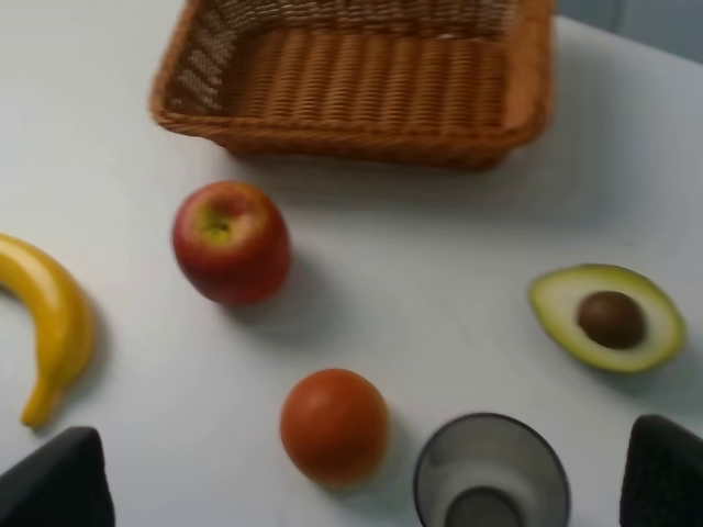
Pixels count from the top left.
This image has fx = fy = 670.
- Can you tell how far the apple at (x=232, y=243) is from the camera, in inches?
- 15.9 inches.
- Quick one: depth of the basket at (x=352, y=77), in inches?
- 21.7 inches.
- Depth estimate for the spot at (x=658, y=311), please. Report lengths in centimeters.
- 39.8 centimeters.
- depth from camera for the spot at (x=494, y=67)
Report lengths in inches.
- 21.2 inches.
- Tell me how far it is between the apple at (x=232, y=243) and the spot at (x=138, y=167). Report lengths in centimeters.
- 18.4 centimeters.
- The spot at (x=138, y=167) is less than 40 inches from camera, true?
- Yes.
